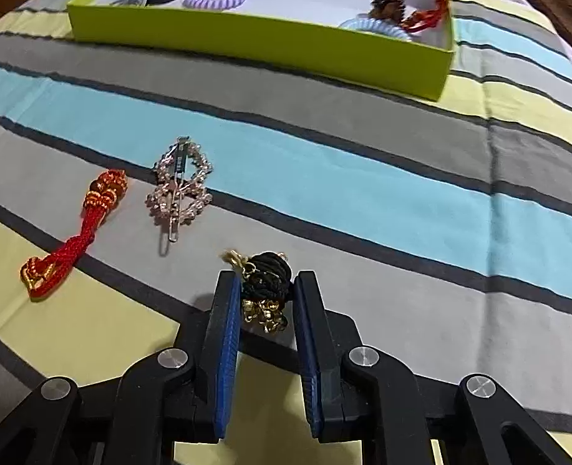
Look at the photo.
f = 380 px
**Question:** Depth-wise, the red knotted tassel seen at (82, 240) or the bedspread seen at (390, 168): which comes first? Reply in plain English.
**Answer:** The red knotted tassel, it seems.

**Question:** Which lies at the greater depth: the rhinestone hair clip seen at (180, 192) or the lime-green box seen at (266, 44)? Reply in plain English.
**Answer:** The lime-green box is the more distant one.

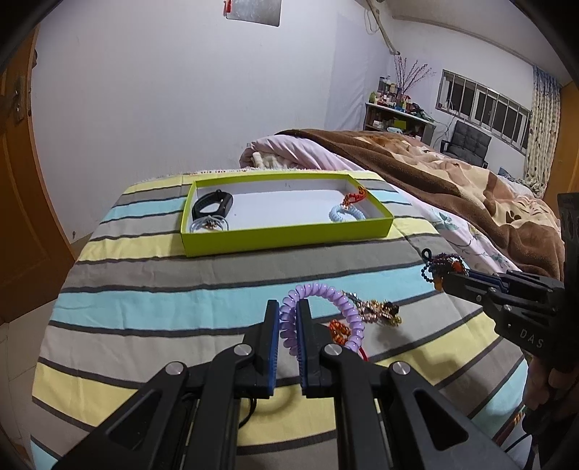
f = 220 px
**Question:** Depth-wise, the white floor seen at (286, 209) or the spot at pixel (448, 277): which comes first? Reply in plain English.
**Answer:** The spot at pixel (448, 277), it seems.

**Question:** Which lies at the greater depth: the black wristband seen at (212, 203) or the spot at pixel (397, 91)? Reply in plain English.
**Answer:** The spot at pixel (397, 91) is the more distant one.

